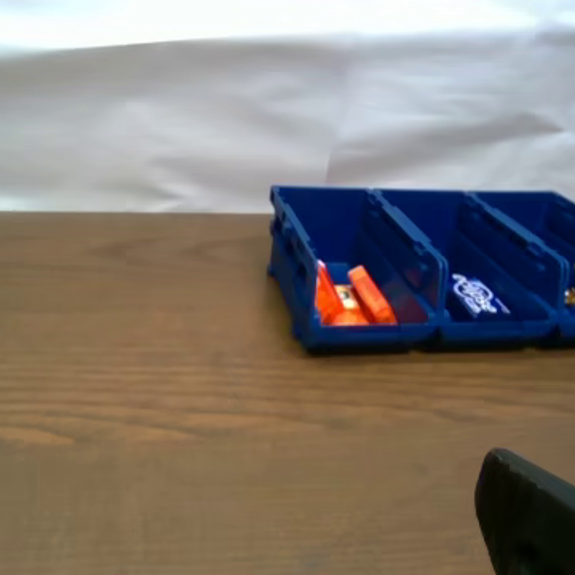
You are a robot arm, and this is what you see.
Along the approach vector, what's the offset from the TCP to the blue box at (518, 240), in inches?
13.7 inches
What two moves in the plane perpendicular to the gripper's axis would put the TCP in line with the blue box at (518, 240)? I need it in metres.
right 0.229 metres, down 0.082 metres
